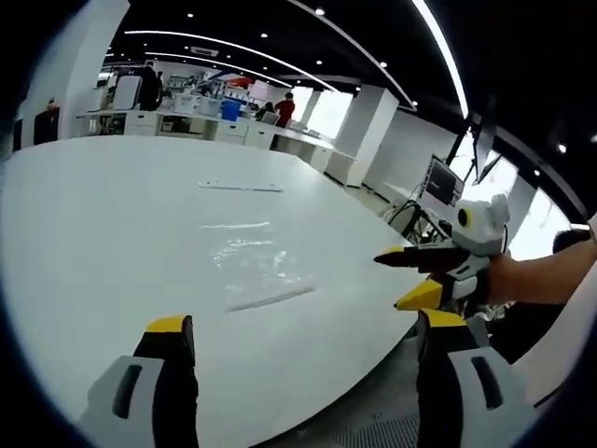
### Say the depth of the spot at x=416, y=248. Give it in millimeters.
239

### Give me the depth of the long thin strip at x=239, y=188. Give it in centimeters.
58.3

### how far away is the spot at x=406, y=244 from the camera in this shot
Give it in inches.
28.7

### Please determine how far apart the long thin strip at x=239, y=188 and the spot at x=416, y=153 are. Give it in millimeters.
4630

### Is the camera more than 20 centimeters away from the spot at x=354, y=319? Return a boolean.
True

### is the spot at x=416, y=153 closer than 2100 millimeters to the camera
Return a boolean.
False

